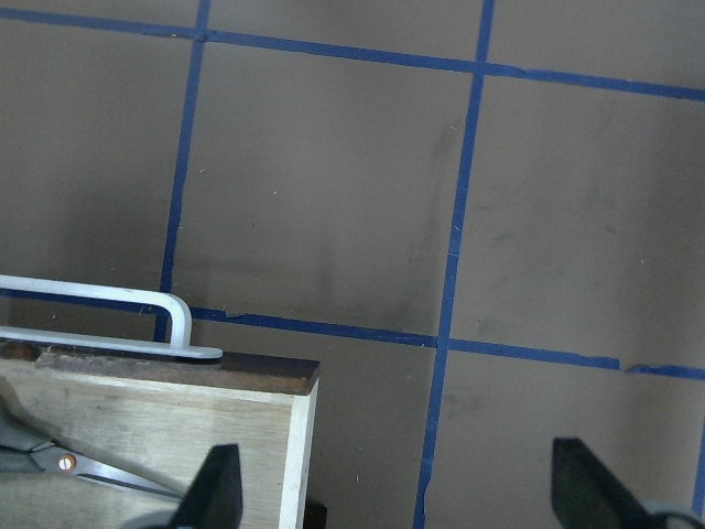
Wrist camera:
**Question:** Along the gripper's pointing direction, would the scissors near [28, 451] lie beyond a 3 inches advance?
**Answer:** yes

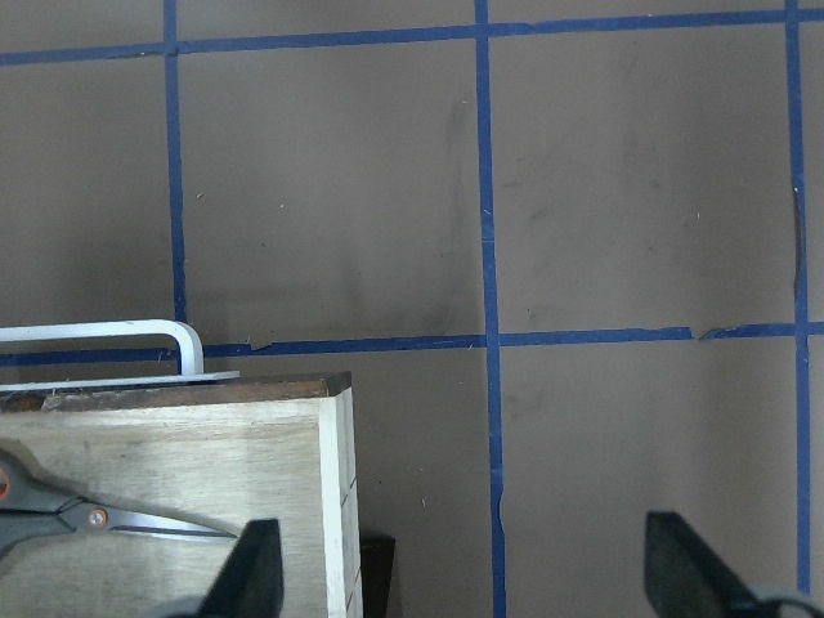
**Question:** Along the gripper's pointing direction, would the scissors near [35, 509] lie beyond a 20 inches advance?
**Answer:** no

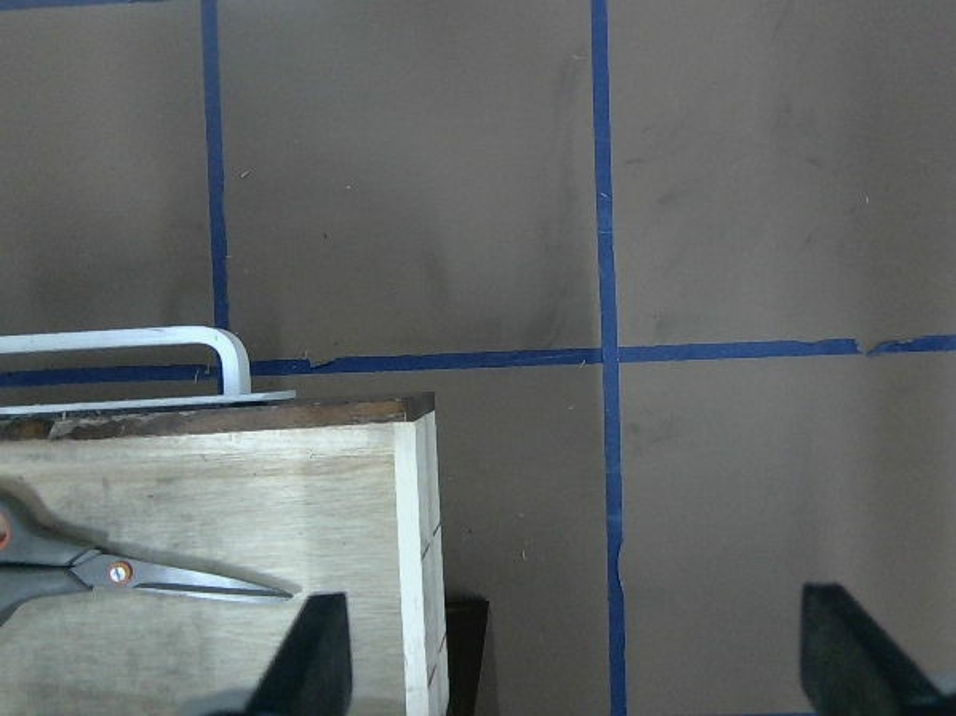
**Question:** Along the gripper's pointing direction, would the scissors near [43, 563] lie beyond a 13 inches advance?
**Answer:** no

